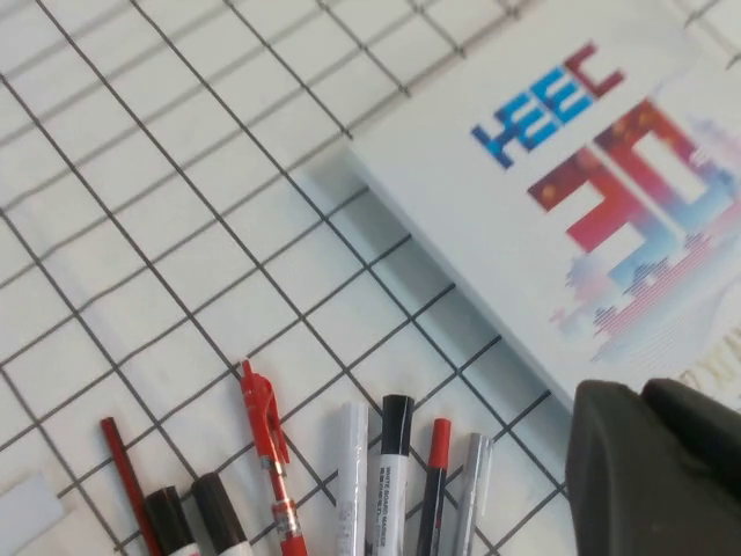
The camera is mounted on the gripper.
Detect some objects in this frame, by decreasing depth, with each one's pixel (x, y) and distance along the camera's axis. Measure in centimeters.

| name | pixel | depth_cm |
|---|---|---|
| red pen | [258, 394] | 36.5 |
| whiteboard marker | [397, 409] | 36.0 |
| white marker | [353, 434] | 35.9 |
| dark red pencil | [124, 467] | 35.4 |
| silver pen | [472, 499] | 35.4 |
| whiteboard marker | [163, 509] | 34.1 |
| whiteboard marker | [222, 525] | 33.9 |

